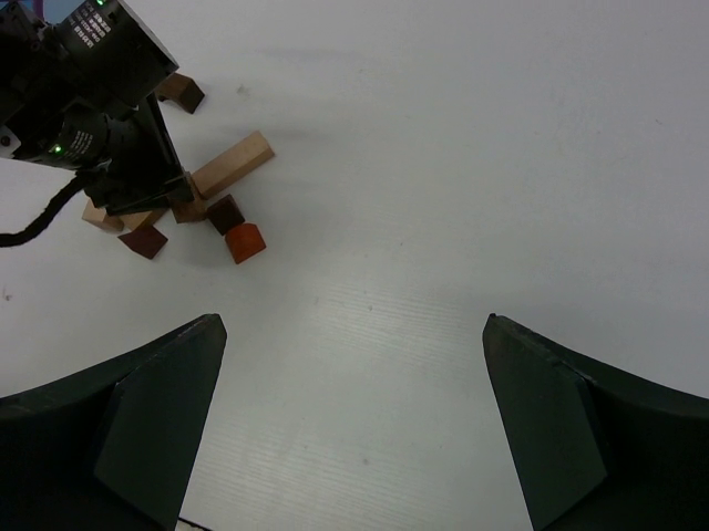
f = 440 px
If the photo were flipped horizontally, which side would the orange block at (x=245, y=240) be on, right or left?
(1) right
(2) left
(1) right
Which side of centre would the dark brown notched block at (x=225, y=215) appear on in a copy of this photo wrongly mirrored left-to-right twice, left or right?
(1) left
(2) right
(1) left
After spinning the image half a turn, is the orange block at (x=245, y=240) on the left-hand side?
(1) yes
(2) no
(2) no
